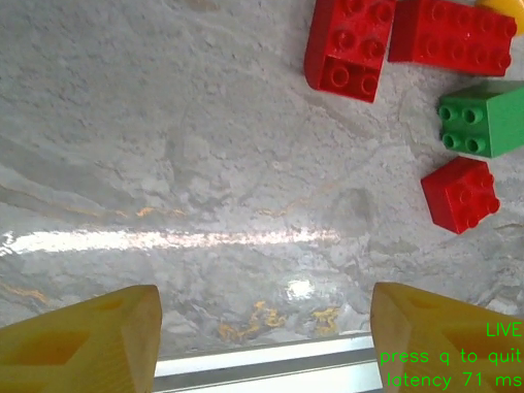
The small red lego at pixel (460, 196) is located 16.2 centimeters from the end effector's fingertips.
